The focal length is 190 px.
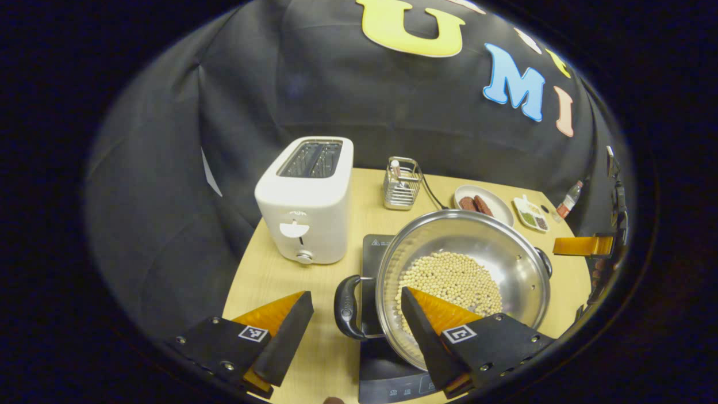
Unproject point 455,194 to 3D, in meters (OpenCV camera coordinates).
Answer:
(0.296, -0.028, 0.508)

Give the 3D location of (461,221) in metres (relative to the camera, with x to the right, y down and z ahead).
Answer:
(0.167, 0.036, 0.264)

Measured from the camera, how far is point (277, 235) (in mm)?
260

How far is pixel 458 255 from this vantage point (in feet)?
0.894

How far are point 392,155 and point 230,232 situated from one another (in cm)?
72.9

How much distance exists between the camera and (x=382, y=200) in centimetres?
50.3

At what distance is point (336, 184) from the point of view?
0.790 feet

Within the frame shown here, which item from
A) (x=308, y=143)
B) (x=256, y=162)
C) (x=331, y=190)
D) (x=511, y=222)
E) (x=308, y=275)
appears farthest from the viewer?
(x=256, y=162)

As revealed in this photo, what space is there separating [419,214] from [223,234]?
2.339 ft

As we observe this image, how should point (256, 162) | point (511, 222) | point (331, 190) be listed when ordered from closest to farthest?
point (331, 190) < point (511, 222) < point (256, 162)

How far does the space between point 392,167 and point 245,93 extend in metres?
0.543

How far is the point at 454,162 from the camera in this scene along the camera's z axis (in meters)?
0.624

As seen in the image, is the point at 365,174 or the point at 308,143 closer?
the point at 308,143

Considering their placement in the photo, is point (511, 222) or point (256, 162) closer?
point (511, 222)

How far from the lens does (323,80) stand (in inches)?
16.51

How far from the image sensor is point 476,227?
0.264 metres

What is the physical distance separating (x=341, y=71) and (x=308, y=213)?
0.478m

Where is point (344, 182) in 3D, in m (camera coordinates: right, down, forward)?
(-0.020, -0.030, 0.247)

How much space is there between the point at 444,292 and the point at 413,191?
297mm

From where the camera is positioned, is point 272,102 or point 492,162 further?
point 492,162

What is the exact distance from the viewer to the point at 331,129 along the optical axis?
0.537 metres

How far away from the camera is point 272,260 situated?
0.321 metres

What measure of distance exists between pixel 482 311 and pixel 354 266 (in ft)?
0.829
